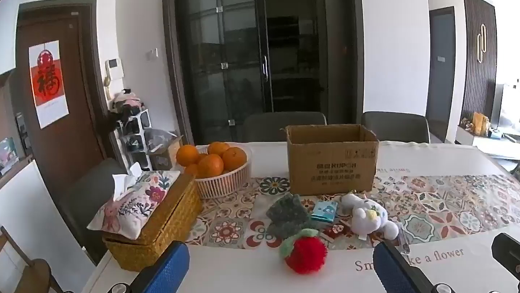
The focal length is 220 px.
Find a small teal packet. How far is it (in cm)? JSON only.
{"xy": [324, 210], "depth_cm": 50.0}
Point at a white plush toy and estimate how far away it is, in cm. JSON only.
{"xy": [369, 215], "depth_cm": 42.6}
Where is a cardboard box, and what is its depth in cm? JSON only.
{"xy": [332, 157], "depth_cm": 53.6}
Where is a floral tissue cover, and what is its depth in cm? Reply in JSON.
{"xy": [123, 217], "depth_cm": 33.7}
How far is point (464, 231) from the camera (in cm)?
41.0
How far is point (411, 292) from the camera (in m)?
0.069
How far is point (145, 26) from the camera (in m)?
1.319
